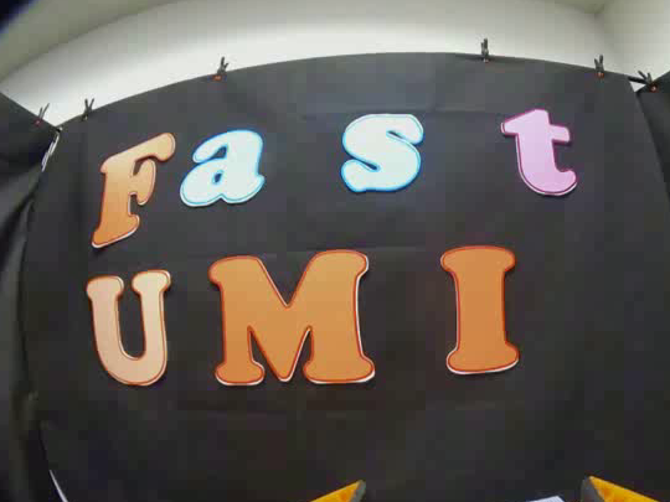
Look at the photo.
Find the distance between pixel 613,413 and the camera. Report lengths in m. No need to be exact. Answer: 0.71 m
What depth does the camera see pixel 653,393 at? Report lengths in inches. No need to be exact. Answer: 27 in
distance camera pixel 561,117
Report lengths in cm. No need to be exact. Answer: 99 cm
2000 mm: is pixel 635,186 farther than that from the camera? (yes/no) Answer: No
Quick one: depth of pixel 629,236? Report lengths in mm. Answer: 837 mm
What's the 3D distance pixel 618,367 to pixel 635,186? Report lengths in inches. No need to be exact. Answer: 23 in
